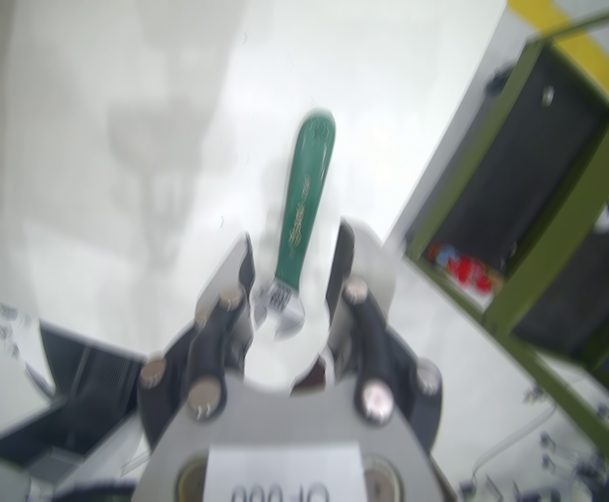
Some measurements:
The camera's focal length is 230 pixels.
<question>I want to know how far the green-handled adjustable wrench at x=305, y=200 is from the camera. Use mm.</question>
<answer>134</answer>
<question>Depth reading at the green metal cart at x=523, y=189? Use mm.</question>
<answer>634</answer>
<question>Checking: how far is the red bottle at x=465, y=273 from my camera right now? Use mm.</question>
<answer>566</answer>
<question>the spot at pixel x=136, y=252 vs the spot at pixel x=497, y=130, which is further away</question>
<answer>spot at pixel x=497, y=130</answer>
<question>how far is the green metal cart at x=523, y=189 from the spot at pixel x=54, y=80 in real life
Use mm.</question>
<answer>993</answer>
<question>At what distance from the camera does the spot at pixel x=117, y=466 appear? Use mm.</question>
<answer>513</answer>
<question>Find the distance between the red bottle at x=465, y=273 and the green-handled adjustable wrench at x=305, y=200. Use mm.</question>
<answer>625</answer>
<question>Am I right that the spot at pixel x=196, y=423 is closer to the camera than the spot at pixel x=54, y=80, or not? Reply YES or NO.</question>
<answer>YES</answer>
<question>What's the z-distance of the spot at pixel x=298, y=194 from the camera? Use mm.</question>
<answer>133</answer>
